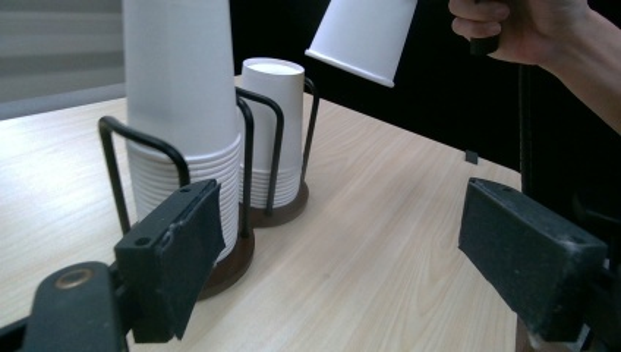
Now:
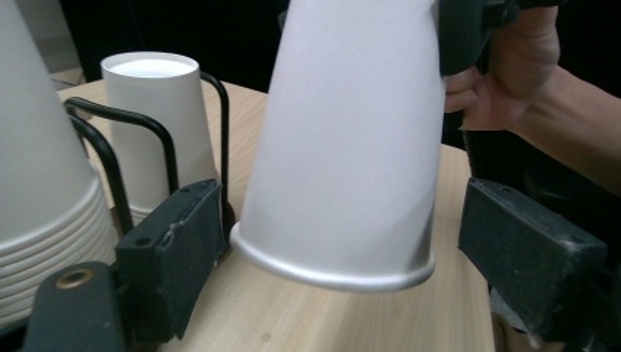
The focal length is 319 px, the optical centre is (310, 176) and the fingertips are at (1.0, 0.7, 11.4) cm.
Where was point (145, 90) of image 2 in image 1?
[269, 82]
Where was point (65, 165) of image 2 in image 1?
[230, 118]
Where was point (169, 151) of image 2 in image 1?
[279, 126]
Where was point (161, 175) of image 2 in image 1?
[269, 149]
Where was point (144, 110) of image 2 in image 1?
[266, 96]
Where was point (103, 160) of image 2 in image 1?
[246, 122]
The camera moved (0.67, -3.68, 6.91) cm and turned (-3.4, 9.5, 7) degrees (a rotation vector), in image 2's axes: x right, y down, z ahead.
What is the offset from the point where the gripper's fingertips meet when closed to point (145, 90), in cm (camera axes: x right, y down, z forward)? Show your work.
Match in image 1: (269, 82)
Lens distortion: small
Without the rotation = (269, 82) rotated by (3.4, -9.5, -7) degrees = (199, 66)
Shift in x = 199 − 145 = 54 px
Pixels from centre = 199 − 310 = -111 px
Depth = (focal length × move right − pixels from centre × move ahead) / shift = (319 × 0.67 − (-111) × 6.91) / 54 = (213.73 − (-767.01)) / 54 = 980.74 / 54 = 18.2 cm
Right of the camera = (x − centre x) × depth / focal length = (145 − 310) × 18.2 / 319 = -9.4 cm
Down from the camera = (y − centre y) × depth / focal length = (90 − 176) × 18.2 / 319 = -4.9 cm
Offset = (right, down, depth) − fingertips = (-9.4, -4.9, 18.2) − (1.0, 0.7, 11.4) = (-10.4, -5.6, 6.8) cm
Between the fingers? no
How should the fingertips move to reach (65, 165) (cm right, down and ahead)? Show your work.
Match in image 1: (230, 118)
Lens distortion: small
Without the rotation = (230, 118) rotated by (3.4, -9.5, -7) degrees = (161, 108)
Shift in x = 161 − 65 = 96 px
Pixels from centre = 161 − 310 = -149 px
Depth = (focal length × move right − pixels from centre × move ahead) / shift = (319 × 0.67 − (-149) × 6.91) / 96 = (213.73 − (-1029.59)) / 96 = 1243.32 / 96 = 13.0 cm
Right of the camera ≈ -10.2 cm
Down from the camera ≈ -0.5 cm
Offset = (right, down, depth) − fingertips = (-10.2, -0.5, 13.0) − (1.0, 0.7, 11.4) = (-11.2, -1.2, 1.6) cm
Between the fingers? no
